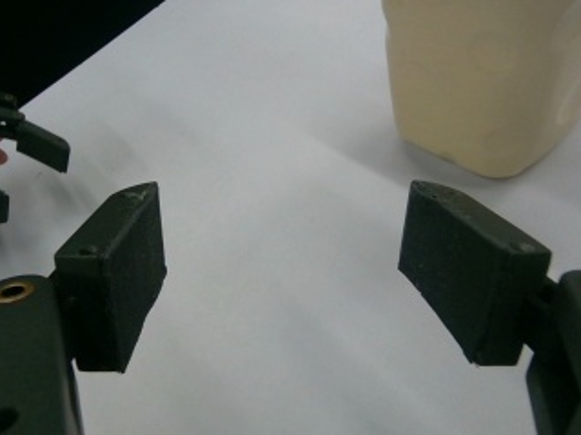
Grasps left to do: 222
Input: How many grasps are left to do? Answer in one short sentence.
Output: There are 222 grasps left to do.
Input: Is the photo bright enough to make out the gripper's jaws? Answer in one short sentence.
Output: Yes, the light is good enough to see the jaws clearly.
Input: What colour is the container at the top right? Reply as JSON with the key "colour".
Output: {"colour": "cream"}
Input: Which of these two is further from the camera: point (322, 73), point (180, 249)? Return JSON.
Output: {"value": "point (322, 73)"}
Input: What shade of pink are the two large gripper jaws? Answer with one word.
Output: Black
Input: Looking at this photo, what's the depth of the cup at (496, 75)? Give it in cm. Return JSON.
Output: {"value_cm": 17.0}
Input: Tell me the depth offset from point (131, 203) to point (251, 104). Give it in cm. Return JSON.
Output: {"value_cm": 23.5}
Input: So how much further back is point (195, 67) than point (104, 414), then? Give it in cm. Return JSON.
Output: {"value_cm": 18.0}
